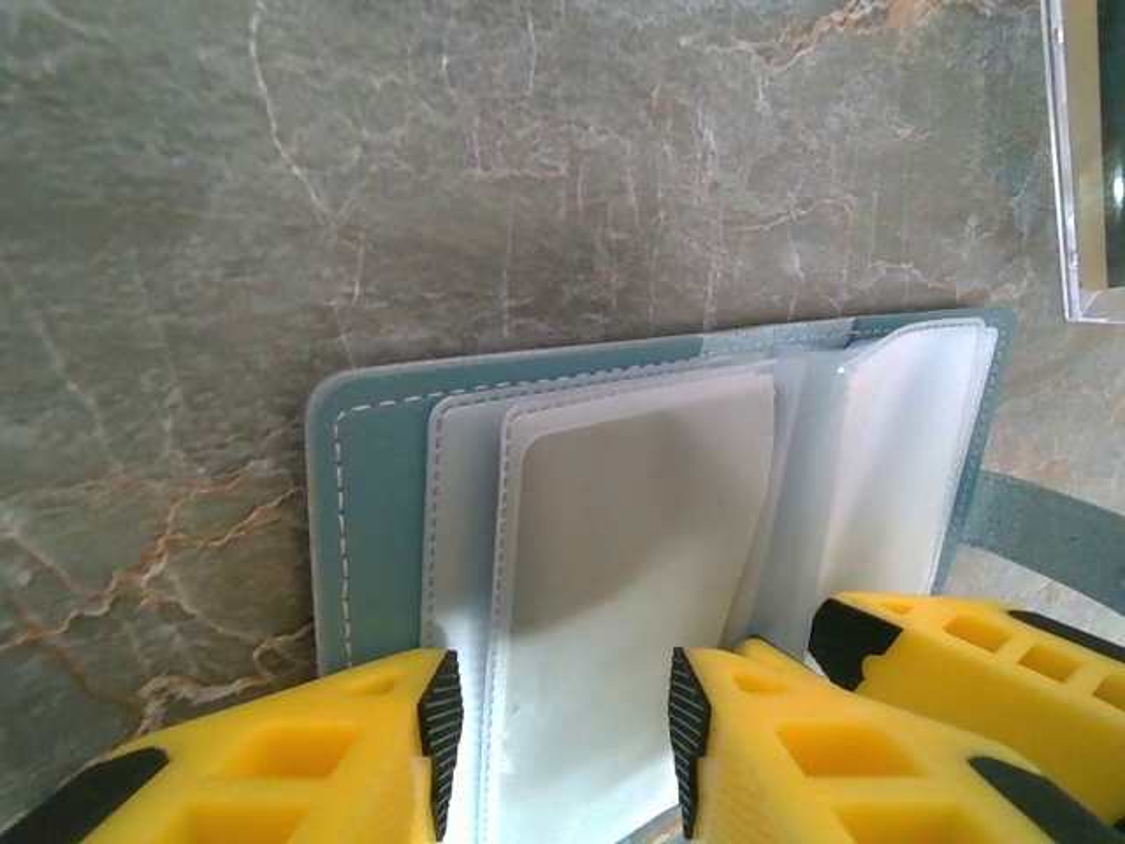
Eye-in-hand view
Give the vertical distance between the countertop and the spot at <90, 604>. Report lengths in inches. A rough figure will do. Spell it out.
zero inches
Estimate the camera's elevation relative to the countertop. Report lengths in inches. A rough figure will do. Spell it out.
three inches
